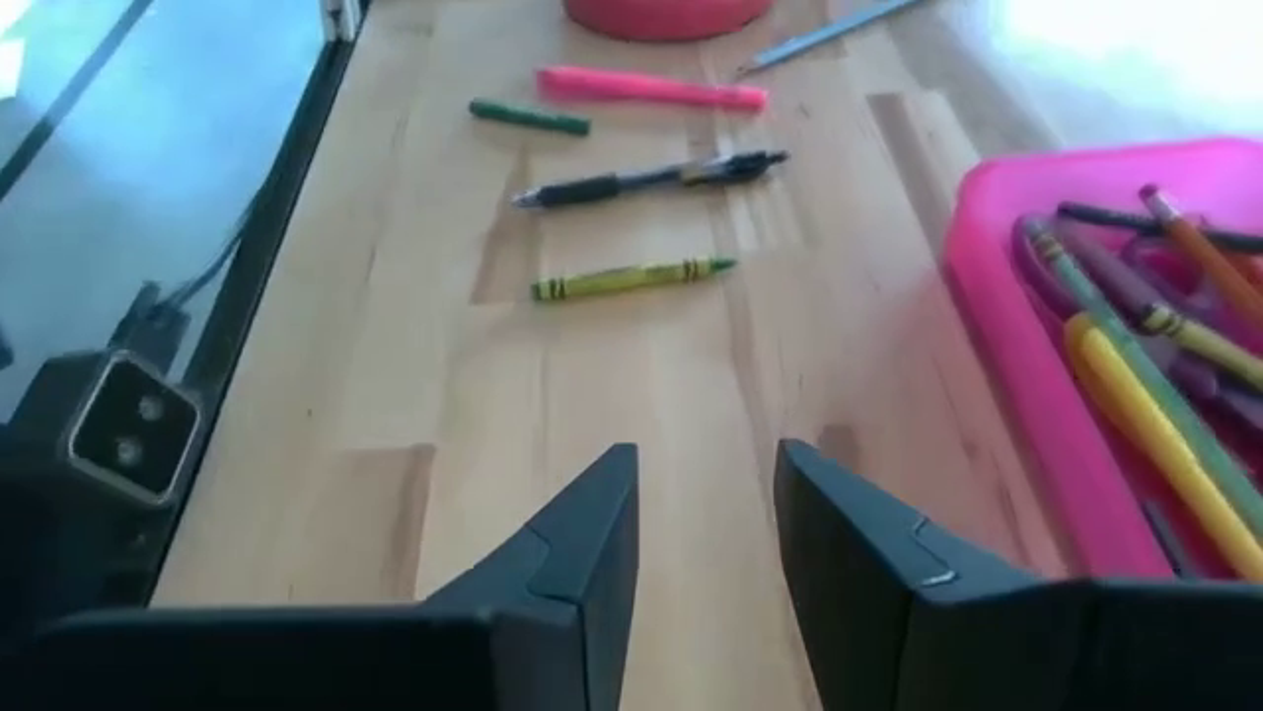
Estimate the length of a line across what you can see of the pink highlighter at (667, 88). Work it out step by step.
Real size ≈ 13.4 cm
Edges: (537, 80), (767, 95)
Size in the image = sqrt((767 - 537)^2 + (95 - 80)^2) = 230 px
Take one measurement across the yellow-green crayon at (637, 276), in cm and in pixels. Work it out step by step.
Real size ≈ 9.2 cm
Edges: (531, 292), (734, 263)
Size in the image = sqrt((734 - 531)^2 + (292 - 263)^2) = 205 px
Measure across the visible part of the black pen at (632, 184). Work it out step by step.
Real size ≈ 14.0 cm
Edges: (514, 203), (785, 160)
Size in the image = sqrt((785 - 514)^2 + (203 - 160)^2) = 274 px
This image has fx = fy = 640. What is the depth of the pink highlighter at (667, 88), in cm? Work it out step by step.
Depth = focal length * real size / size in the image = 640 * 13.4 / 230 = 37.3 cm
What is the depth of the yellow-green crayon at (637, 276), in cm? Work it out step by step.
Depth = focal length * real size / size in the image = 640 * 9.2 / 205 = 28.7 cm
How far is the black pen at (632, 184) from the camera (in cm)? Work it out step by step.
Depth = focal length * real size / size in the image = 640 * 14.0 / 274 = 32.7 cm
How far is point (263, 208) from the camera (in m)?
0.33
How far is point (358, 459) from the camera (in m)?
0.25
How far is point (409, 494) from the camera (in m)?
0.24
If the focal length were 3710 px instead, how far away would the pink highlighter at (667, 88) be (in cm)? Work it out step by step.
Depth = focal length * real size / size in the image = 3710 * 13.4 / 230 = 216.1 cm
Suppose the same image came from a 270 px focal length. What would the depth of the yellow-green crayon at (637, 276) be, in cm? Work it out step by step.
Depth = focal length * real size / size in the image = 270 * 9.2 / 205 = 12.1 cm
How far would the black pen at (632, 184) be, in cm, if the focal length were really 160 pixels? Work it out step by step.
Depth = focal length * real size / size in the image = 160 * 14.0 / 274 = 8.2 cm
